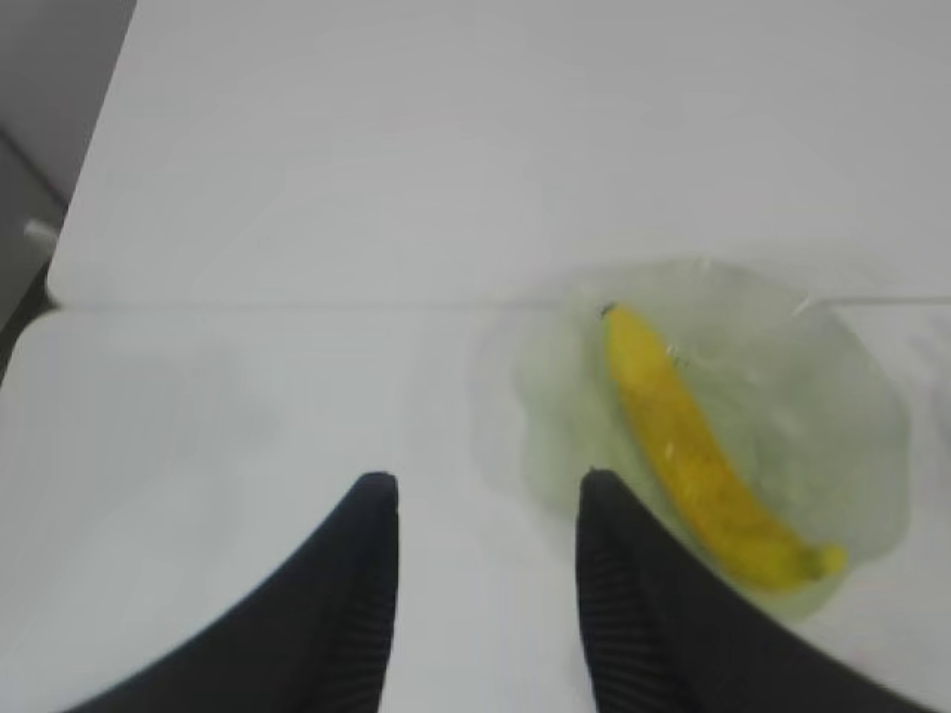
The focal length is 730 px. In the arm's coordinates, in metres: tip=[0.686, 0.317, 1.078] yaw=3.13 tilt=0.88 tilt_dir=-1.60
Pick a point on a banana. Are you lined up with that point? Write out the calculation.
Banana: at (751, 542)
Spot straight below the gripper: (470, 675)
Gap right in the picture ≈ 0.140 m
Gap up in the picture ≈ 0.058 m
Picture right, in the arm's axes = (cos(yaw), sin(yaw)) = (cos(3.13), sin(3.13)) = (-1.000, 0.012)
Picture up, in the arm's axes = (-sin(yaw), cos(yaw)) = (-0.012, -1.000)
Move = gap right × picture right + gap up × picture up = 0.140 × (-1.000, 0.012) + 0.058 × (-0.012, -1.000) = (-0.141, -0.056) m
New position = tip + move = (0.686, 0.317) + (-0.141, -0.056) = (0.545, 0.261) m
Length of the move = √((-0.141)² + (-0.056)²) = 0.152 m
Lined up (within 0.02 m)? 0.152 ≥ 0.02, so no
